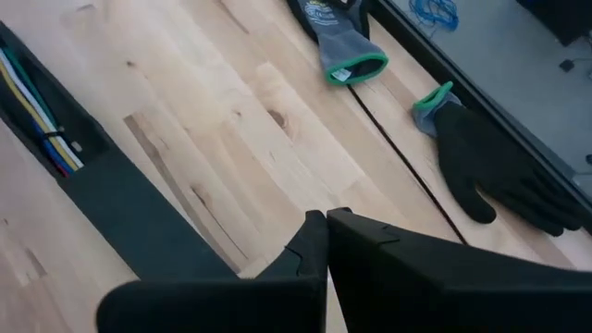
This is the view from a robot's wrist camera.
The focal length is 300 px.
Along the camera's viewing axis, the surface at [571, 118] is 165.1 centimetres out.
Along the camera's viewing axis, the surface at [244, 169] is 31.1 centimetres out.
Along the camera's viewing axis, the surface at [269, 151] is 32.3 centimetres out.
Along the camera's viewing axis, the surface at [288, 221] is 29.9 centimetres out.
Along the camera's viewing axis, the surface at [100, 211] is 26.3 centimetres out.
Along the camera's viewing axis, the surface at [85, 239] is 26.1 centimetres out.
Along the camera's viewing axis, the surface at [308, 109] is 35.2 centimetres out.
